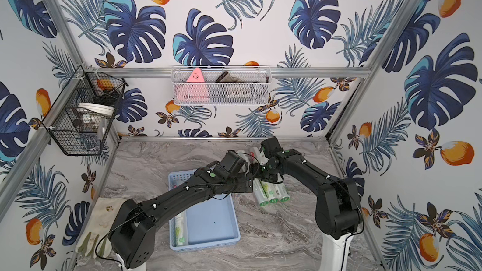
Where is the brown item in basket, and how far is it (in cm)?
(225, 77), 92.3 cm
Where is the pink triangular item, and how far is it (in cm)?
(193, 91), 88.7 cm
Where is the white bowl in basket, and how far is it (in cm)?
(95, 110), 80.2 cm
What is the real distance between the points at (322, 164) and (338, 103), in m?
0.31
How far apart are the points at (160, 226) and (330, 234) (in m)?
0.41
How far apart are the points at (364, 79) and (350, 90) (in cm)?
8.5
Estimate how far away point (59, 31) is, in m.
0.81
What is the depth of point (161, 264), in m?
0.84
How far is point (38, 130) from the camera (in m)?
0.71
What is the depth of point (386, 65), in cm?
89.4
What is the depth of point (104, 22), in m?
0.82
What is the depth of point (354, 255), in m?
0.85
